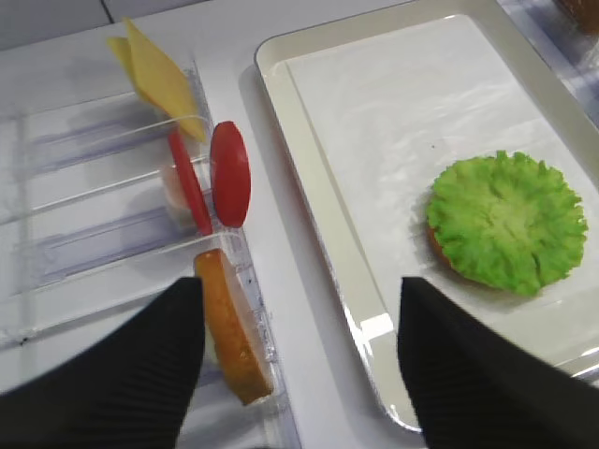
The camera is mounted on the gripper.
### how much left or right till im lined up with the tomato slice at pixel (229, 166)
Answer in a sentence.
The sideways correction needed to align the end effector with the tomato slice at pixel (229, 166) is 5.0 cm to the left.

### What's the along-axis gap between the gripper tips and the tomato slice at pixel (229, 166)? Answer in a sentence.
The gripper's remaining advance to be level with the tomato slice at pixel (229, 166) is 21.7 cm.

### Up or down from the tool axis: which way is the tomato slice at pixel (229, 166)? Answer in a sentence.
To aim directly at the tomato slice at pixel (229, 166), the end effector must shift, in its own frame, down.

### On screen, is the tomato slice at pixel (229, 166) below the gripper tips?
No.

